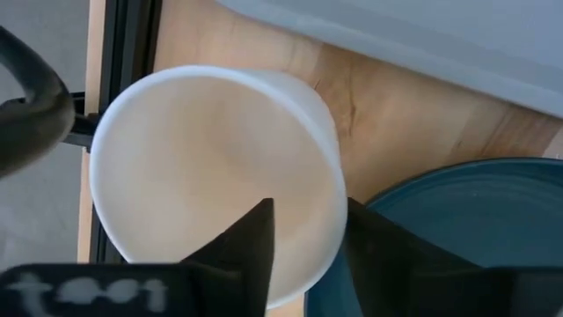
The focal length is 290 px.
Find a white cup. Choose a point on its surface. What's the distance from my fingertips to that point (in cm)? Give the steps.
Where the fingertips would meet: at (309, 211), depth ~ 11.0 cm
White cup: at (215, 176), depth ~ 15.0 cm
Forward = object depth - fingertip depth = 15.0 - 11.0 = 4.0 cm
Right of the fingertips ~ -4.6 cm
Down from the fingertips ~ -1.1 cm
Total distance = sqrt(forward**2 + right**2 + down**2) = sqrt(4.0**2 + (-4.6)**2 + (-1.1)**2) = 6.2 cm
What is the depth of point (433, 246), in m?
0.069
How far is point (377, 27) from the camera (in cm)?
13.6
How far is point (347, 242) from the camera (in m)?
0.095
